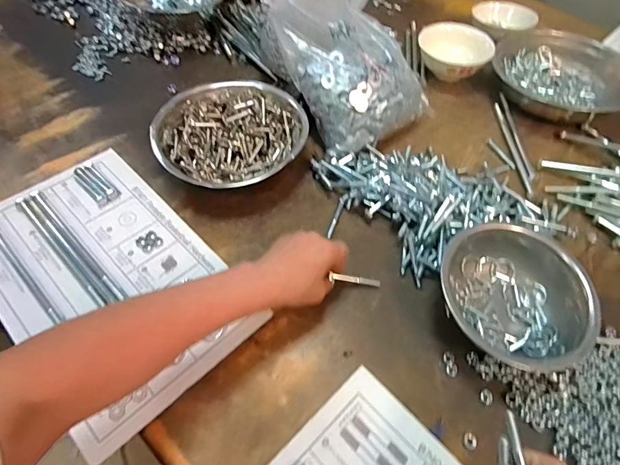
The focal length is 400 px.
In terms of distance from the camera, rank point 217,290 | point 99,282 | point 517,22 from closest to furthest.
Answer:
point 217,290
point 99,282
point 517,22

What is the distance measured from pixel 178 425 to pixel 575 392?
430mm

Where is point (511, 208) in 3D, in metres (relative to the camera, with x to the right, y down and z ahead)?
(0.296, -0.035, 0.568)

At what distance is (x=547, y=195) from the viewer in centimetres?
61.0

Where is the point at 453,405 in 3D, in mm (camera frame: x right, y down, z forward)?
(158, 190, 428)

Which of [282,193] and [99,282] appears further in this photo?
[282,193]

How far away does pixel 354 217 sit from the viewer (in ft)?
1.870

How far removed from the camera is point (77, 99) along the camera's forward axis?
0.728 m

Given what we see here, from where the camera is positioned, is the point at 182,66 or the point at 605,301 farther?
the point at 182,66

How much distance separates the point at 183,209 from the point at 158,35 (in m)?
0.463

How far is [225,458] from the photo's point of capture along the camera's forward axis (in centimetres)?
39.7

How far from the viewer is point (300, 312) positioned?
1.604 ft

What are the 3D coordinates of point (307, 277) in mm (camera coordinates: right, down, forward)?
(-2, 47, 410)

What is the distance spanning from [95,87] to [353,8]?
48.4 cm

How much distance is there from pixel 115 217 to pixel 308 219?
0.266 meters

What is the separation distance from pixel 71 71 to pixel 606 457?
0.988 meters

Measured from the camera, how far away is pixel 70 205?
565 mm

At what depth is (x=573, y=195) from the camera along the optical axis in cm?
60.4

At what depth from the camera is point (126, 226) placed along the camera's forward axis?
0.548 meters

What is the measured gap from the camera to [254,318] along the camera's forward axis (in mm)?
469

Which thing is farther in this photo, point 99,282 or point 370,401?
point 99,282

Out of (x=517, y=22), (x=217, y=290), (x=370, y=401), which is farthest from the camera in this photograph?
(x=517, y=22)

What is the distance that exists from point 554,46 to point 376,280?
25.36 inches
